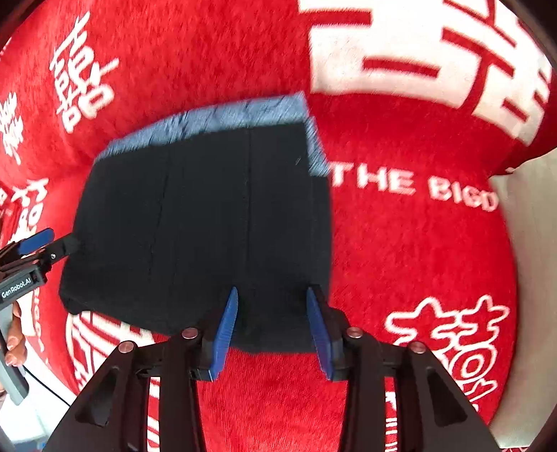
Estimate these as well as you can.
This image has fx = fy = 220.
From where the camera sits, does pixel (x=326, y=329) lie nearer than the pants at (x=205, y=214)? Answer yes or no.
Yes
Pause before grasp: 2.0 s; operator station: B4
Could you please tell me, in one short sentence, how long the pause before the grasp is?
The pause before the grasp is 2.0 s.
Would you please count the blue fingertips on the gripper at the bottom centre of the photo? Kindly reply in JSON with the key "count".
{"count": 2}
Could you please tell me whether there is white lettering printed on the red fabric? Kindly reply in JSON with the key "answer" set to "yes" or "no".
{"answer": "yes"}
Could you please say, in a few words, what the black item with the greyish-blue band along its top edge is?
A folded garment
